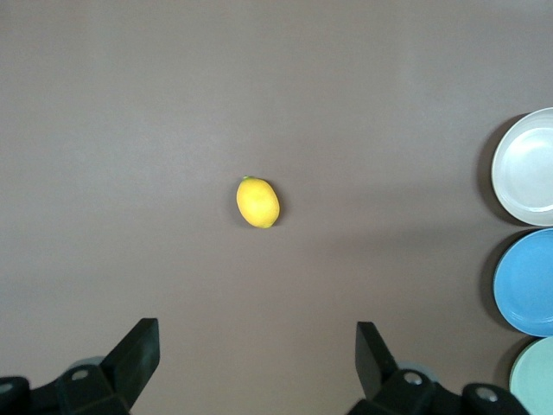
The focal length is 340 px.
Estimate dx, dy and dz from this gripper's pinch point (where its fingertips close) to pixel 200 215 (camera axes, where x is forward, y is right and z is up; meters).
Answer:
(0.404, -0.124, 0.055)

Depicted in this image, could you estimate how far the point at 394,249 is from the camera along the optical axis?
57.4cm

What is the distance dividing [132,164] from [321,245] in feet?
1.141

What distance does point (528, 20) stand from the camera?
0.540 meters

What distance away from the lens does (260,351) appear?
0.596m

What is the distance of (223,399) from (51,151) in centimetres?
52.7

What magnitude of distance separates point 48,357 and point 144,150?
0.417 meters

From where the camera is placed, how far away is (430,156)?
1.825 ft

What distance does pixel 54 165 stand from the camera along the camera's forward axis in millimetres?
563

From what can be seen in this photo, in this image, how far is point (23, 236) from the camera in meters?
0.576

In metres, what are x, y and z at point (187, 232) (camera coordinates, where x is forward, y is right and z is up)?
(0.572, -0.157, -0.036)

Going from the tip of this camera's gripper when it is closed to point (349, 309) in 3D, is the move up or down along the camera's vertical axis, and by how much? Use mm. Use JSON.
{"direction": "down", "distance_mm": 109}

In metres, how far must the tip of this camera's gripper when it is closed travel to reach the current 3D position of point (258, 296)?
0.430

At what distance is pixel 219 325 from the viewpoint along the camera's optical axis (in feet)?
1.938

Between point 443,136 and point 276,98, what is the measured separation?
0.934ft

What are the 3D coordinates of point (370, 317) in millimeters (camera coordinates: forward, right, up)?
(585, 160, -187)

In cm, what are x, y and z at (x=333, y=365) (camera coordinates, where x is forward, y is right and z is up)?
(59.8, 9.8, -27.6)

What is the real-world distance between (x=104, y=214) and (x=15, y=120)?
0.697 ft

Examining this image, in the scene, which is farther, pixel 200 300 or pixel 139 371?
pixel 200 300

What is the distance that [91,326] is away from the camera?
0.594m

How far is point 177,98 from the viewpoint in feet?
1.799

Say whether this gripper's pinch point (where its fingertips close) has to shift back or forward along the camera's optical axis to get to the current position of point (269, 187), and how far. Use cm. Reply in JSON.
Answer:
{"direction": "forward", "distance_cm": 36.6}

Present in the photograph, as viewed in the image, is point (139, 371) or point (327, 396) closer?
point (139, 371)

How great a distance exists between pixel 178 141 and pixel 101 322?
0.350 metres
